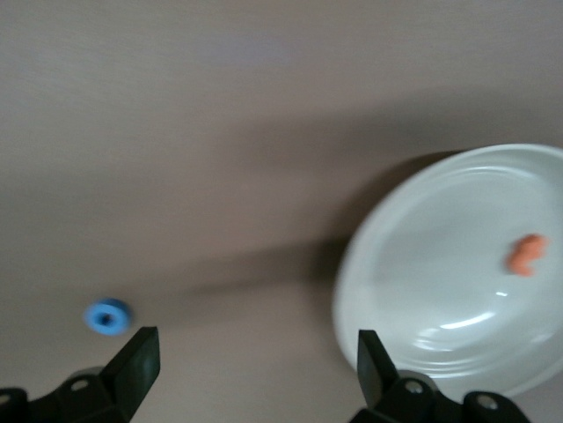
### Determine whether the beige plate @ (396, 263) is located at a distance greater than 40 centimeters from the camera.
No

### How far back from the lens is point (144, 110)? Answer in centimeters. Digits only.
19.7

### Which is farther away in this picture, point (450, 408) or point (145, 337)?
point (145, 337)

